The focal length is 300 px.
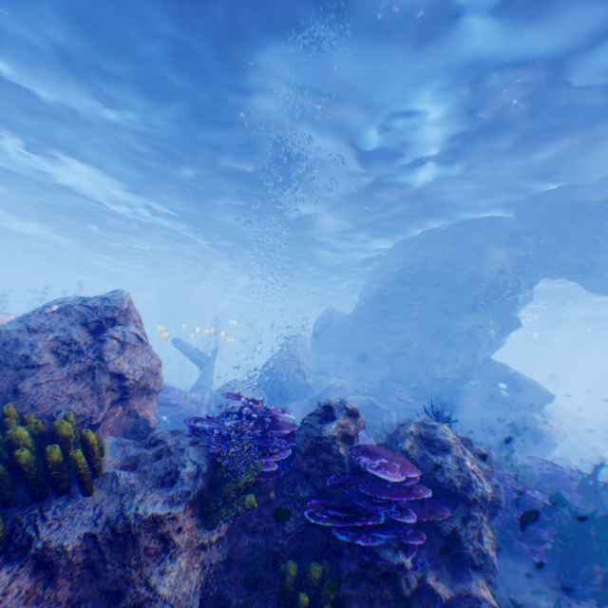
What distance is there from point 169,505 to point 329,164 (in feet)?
44.9

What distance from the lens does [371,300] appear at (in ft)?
65.1

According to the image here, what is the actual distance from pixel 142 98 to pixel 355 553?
48.0 ft

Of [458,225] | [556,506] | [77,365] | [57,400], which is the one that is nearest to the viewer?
[57,400]

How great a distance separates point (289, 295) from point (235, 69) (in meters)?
33.6

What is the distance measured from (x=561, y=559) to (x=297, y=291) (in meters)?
35.2

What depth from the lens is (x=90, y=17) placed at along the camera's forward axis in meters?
8.64

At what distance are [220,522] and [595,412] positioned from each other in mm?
52560

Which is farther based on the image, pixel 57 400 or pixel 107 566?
pixel 57 400

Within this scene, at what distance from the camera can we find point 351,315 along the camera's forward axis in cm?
2166

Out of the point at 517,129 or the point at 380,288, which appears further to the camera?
the point at 380,288

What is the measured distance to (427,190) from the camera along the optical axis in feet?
47.5

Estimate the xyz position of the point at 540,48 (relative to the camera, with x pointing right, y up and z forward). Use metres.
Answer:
(6.14, 6.63, 7.90)

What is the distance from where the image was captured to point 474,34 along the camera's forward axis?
778 centimetres

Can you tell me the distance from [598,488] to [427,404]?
9118 mm

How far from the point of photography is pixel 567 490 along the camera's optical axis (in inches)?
285

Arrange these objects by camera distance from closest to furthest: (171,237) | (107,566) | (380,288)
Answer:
(107,566) < (380,288) < (171,237)

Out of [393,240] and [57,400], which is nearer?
[57,400]

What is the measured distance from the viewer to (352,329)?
20.8 m

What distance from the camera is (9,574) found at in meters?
2.37

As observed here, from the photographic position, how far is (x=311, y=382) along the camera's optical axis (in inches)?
679

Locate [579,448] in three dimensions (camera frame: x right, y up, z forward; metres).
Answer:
(19.35, -10.16, 21.31)

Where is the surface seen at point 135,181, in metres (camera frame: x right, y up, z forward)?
(-9.62, 6.96, 17.34)
